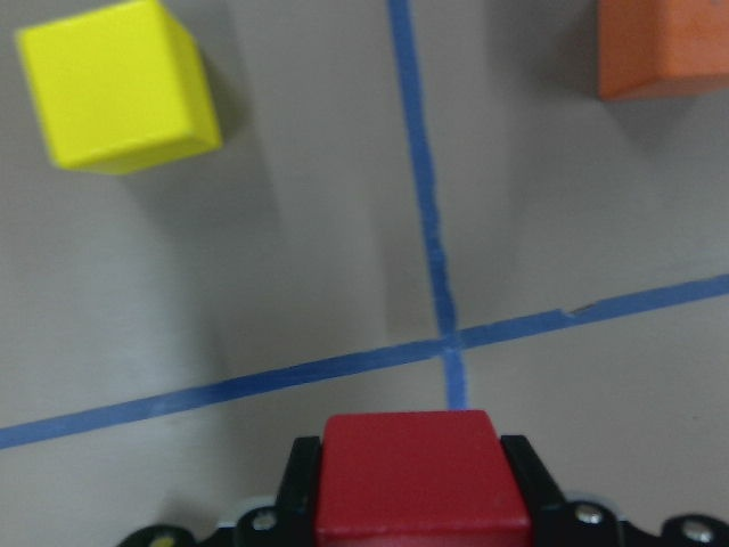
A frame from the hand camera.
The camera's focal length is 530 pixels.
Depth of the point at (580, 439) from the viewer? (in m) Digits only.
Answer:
0.259
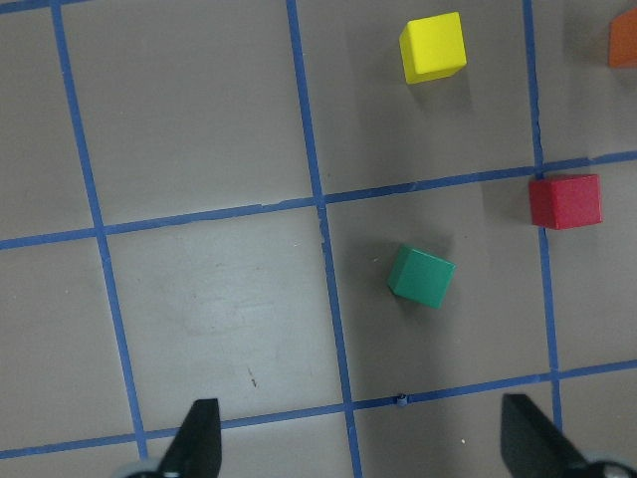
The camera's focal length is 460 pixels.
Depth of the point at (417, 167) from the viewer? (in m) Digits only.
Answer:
0.496
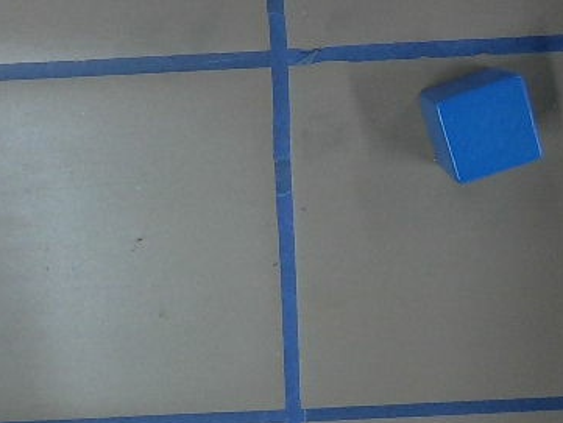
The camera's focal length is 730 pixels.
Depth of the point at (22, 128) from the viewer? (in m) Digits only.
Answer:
0.441
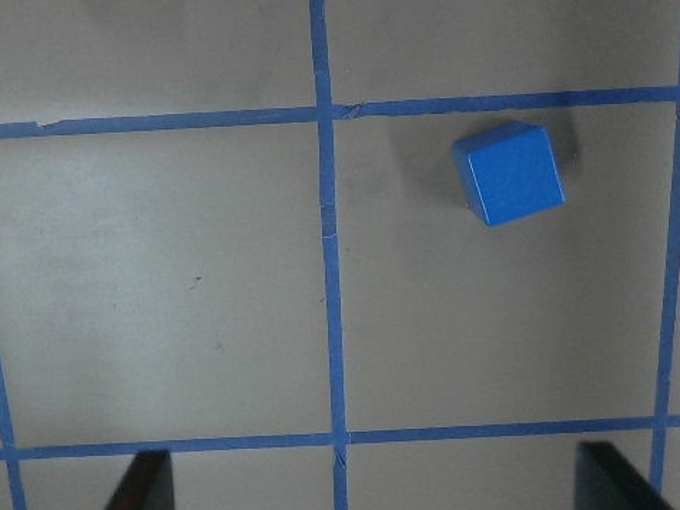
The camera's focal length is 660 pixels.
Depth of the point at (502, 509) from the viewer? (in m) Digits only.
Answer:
0.519
